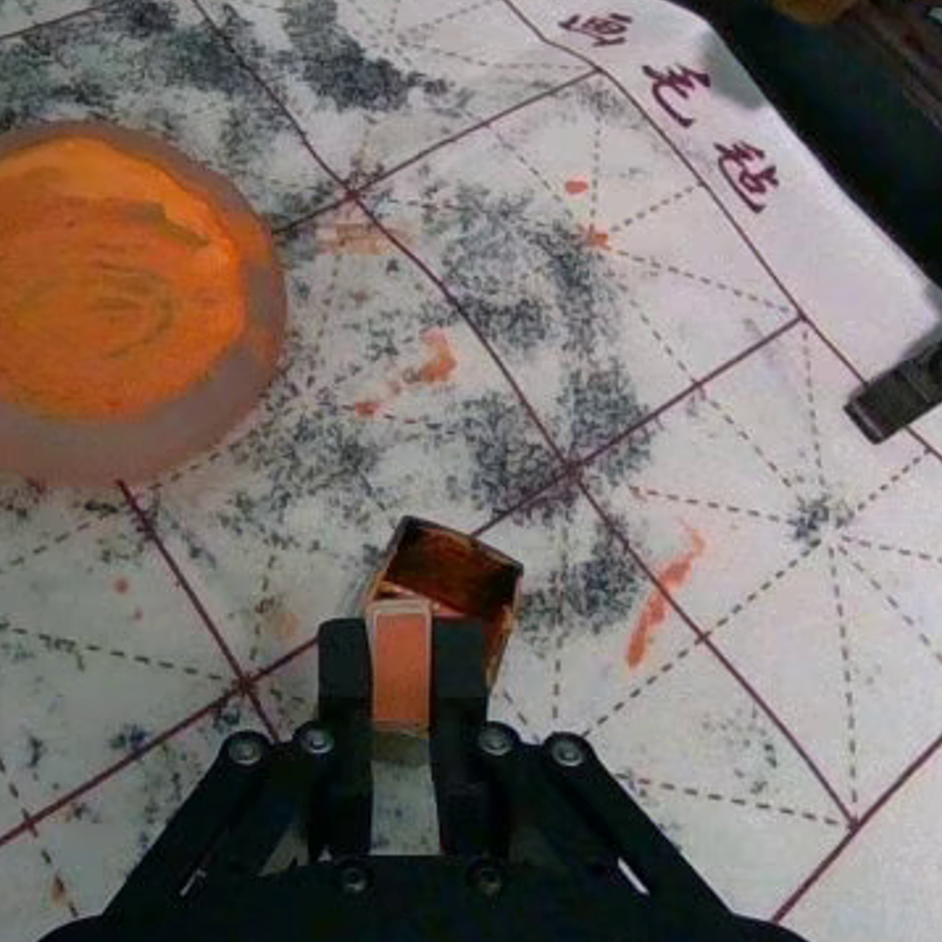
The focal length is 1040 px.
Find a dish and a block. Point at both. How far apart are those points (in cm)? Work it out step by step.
Dish: at (53, 448), depth ≈ 23.1 cm
Block: at (401, 677), depth ≈ 15.1 cm
Difference in the image plane ≈ 7.7 cm
Depth difference = 23.1 - 15.1 = 8.0 cm
Distance = √(difference in the image plane² + depth difference²) = √(7.7² + 8.0²) = 11.1 cm
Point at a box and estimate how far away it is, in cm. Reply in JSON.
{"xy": [472, 567], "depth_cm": 21.1}
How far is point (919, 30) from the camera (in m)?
0.286
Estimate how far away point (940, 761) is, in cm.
24.0
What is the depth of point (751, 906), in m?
0.216
